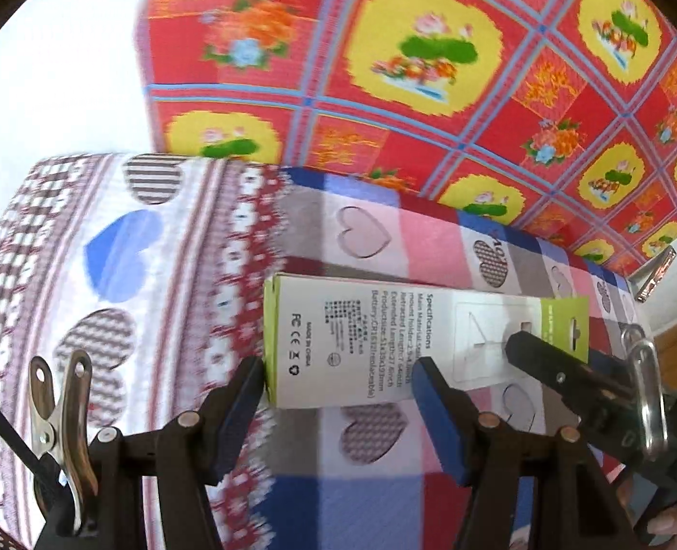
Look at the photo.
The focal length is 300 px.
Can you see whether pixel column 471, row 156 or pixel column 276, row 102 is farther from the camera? Pixel column 471, row 156
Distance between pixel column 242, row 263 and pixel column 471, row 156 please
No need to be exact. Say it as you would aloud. Twenty-three centimetres
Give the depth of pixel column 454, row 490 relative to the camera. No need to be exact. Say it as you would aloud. Seventeen centimetres
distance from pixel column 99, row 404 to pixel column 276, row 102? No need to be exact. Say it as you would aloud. Twenty-six centimetres
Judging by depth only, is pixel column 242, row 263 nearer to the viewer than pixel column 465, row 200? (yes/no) Yes
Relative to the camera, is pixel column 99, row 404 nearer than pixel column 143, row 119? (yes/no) Yes
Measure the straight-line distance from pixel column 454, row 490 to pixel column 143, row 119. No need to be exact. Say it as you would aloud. Forty-two centimetres
